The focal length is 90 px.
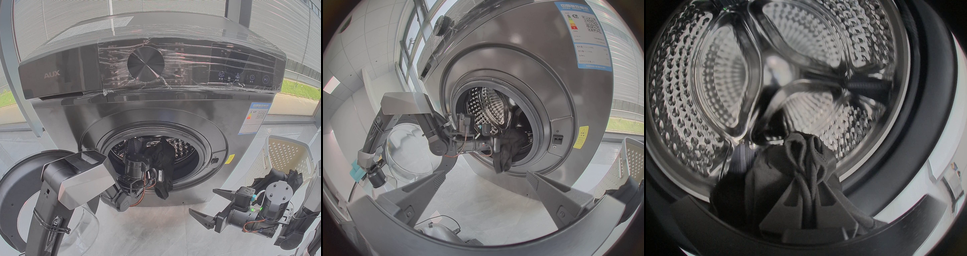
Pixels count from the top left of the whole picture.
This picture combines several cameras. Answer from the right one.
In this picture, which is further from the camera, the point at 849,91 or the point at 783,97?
the point at 849,91

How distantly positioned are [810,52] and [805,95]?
12.7 cm

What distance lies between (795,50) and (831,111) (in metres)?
0.250

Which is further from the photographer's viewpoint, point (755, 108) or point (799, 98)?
point (799, 98)

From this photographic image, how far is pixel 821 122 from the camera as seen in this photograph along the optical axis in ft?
1.126

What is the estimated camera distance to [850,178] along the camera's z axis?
11.3cm

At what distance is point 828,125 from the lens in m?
0.323

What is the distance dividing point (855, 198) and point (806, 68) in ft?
0.962

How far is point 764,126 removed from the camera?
0.259 metres

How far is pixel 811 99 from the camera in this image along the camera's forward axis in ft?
0.928

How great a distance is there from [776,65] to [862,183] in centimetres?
28.3

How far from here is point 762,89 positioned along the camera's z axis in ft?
0.608

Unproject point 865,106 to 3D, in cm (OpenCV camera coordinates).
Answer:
(19.0, -6.8, 24.2)

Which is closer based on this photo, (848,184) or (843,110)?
(848,184)

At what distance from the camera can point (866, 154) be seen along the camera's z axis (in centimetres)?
11.8

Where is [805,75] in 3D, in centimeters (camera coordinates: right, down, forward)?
(-0.3, -14.3, 21.6)

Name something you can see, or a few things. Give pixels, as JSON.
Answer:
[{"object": "dark rubber door seal", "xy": [930, 117]}, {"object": "bunched dark garment", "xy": [769, 173]}]

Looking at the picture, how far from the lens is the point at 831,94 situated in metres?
0.309
